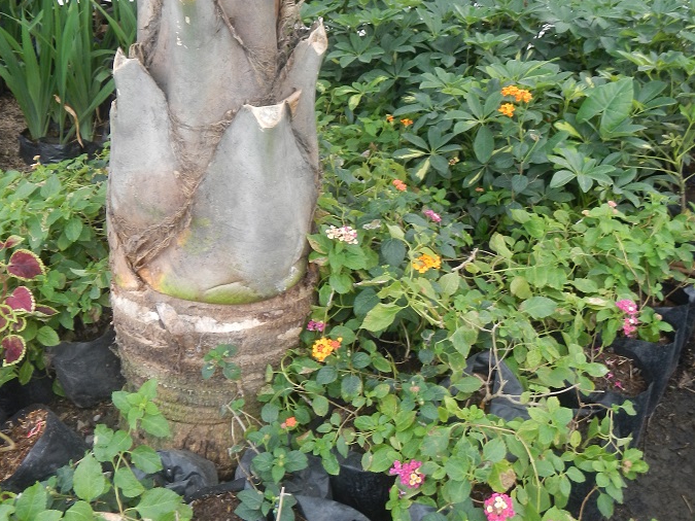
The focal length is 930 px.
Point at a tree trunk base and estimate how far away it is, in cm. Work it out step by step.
Pixel: (187, 349)
Endpoints: (127, 381), (306, 321)
Span in the image = √((306 − 127)² + (381 − 321)²) = 189 px
Real span ≈ 28.7 cm
Distance = focal length × real span ÷ span in the image = 930 × 28.7 ÷ 189 = 141.2 cm
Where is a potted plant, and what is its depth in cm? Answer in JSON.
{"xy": [56, 70], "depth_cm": 236.8}
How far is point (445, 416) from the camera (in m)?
1.311
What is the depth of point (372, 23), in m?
2.117
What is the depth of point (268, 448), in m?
1.346
